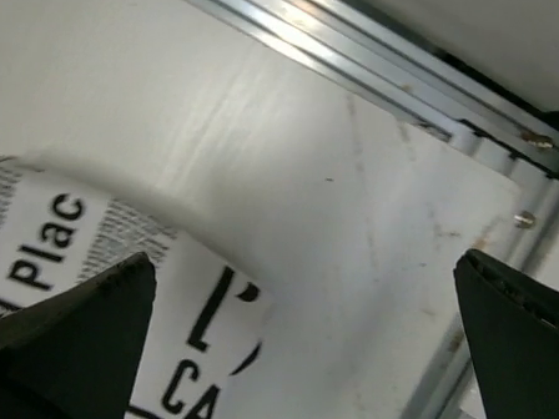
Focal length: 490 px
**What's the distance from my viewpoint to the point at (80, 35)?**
roughly 28.7 centimetres

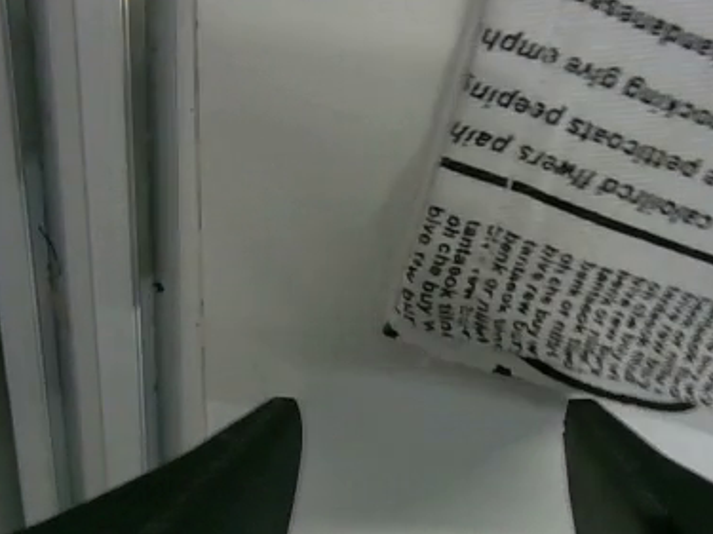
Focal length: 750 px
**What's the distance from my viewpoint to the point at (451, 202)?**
roughly 14.1 centimetres

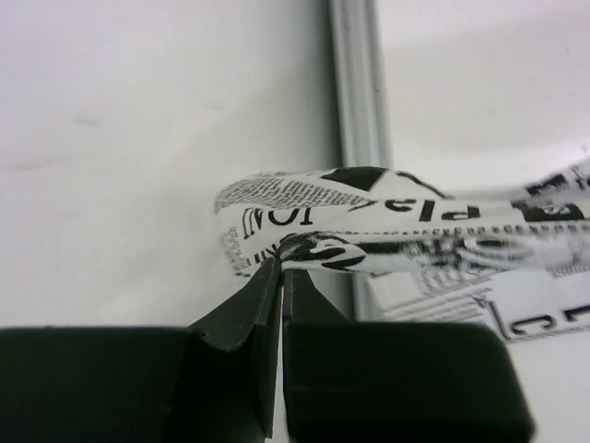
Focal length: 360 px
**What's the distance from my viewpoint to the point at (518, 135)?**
roughly 35.1 centimetres

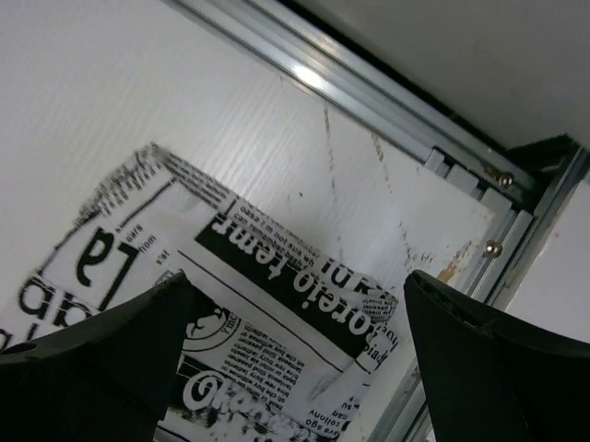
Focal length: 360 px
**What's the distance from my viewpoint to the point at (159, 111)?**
roughly 19.9 centimetres

